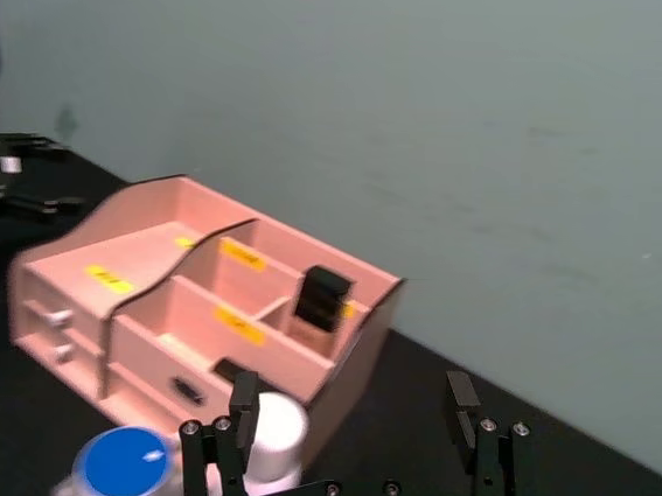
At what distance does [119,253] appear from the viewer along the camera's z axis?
1.434ft

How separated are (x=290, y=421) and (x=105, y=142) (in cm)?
75.5

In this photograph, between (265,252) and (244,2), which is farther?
(244,2)

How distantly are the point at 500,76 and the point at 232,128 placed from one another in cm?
37.3

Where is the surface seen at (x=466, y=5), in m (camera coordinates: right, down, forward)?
(0.141, -0.253, 0.471)

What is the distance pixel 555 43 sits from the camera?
44.2cm

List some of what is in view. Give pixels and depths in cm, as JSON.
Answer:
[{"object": "bottle", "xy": [273, 432], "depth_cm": 22.1}]

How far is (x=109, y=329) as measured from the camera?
35.1 centimetres

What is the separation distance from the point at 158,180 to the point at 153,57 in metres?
0.334

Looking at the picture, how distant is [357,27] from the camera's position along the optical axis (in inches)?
21.07

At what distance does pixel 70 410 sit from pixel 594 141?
0.530 meters

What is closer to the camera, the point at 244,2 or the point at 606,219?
the point at 606,219

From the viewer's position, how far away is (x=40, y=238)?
1.883ft

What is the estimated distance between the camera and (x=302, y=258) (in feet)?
1.501

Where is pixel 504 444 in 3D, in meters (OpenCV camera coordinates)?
(0.051, 0.057, 0.134)

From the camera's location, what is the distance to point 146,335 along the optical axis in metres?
0.338

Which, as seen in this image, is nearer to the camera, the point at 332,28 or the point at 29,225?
the point at 332,28

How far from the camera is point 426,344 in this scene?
1.969ft
